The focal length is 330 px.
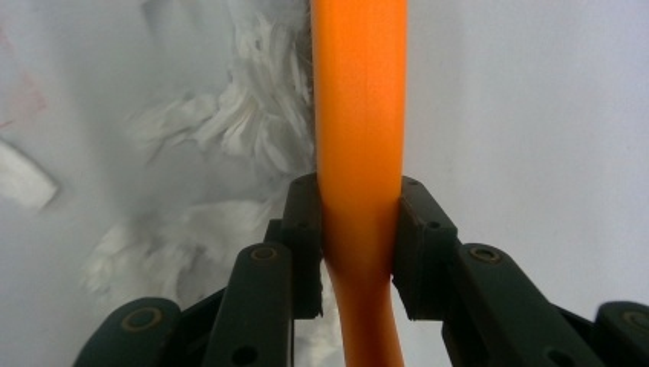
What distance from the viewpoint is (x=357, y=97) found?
0.081 metres

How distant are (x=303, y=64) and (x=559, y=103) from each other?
0.421 feet

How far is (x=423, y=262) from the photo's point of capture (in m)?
0.076

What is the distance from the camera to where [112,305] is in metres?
0.157

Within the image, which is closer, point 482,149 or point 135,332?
point 135,332

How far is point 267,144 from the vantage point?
0.154 metres

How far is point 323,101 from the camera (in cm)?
8.4

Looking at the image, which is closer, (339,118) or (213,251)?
(339,118)

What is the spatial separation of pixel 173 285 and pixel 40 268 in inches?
2.40

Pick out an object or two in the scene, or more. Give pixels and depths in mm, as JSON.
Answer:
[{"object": "brush", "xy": [231, 129], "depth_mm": 151}]

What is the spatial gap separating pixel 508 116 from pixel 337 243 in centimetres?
12.3

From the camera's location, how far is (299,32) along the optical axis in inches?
5.79

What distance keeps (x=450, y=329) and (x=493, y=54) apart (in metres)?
0.135

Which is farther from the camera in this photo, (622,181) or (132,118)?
(622,181)

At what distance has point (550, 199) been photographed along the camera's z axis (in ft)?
0.568

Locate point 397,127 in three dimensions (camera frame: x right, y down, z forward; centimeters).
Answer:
(1.9, -1.4, 8.5)

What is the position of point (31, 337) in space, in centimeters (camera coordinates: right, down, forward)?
(-13.8, 7.3, 15.7)

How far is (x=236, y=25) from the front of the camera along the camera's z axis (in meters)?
0.144
